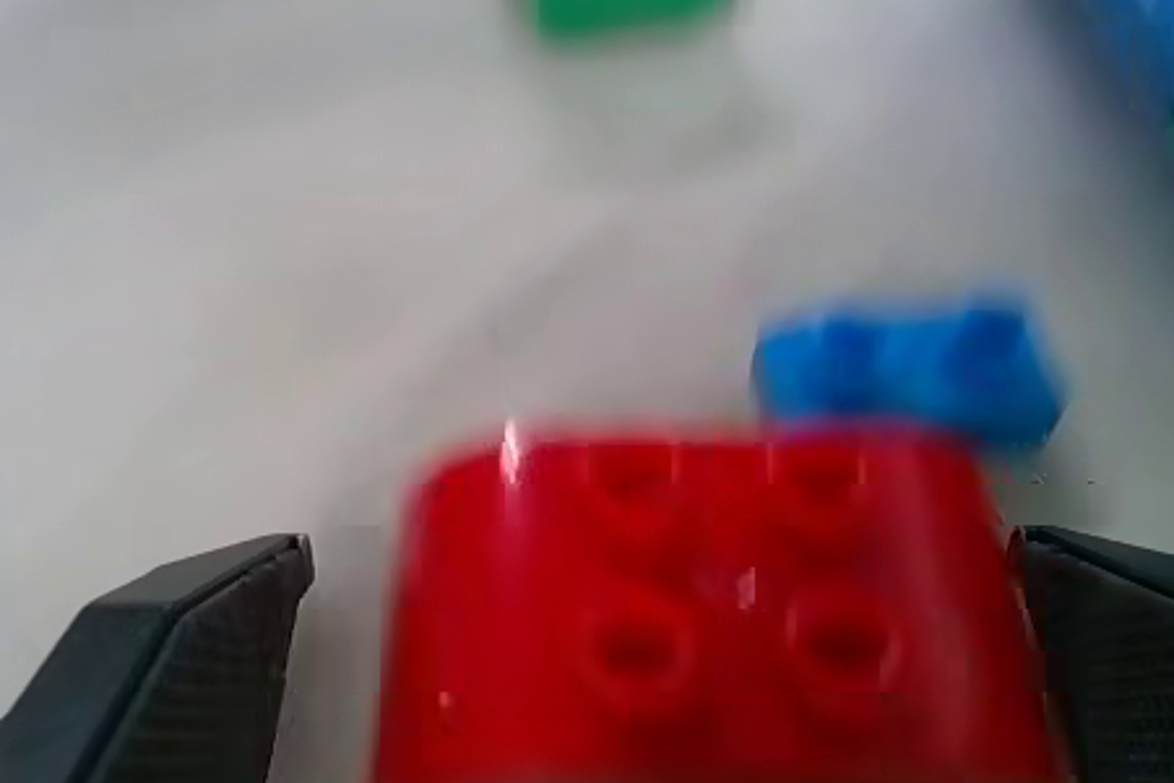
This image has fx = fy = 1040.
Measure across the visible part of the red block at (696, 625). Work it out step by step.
Actual size ≈ 5.8 cm
Opposite edges: (390, 628), (1022, 623)
Size in the image = sqrt((1022 - 390)^2 + (628 - 623)^2) = 632 px
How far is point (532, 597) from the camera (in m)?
0.09
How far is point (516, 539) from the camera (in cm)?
9.0
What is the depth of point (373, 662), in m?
0.10
